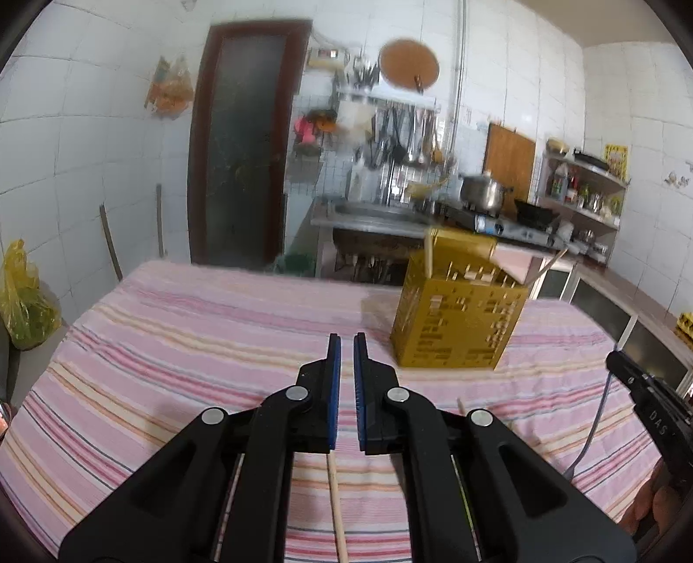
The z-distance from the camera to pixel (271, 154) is 139.5 centimeters.
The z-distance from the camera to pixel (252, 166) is 142.5 centimeters.
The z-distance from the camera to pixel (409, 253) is 117.4 centimeters.
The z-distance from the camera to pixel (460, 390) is 29.5 centimeters.
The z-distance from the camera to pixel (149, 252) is 140.5 centimeters.
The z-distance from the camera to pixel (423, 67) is 118.0 centimeters.
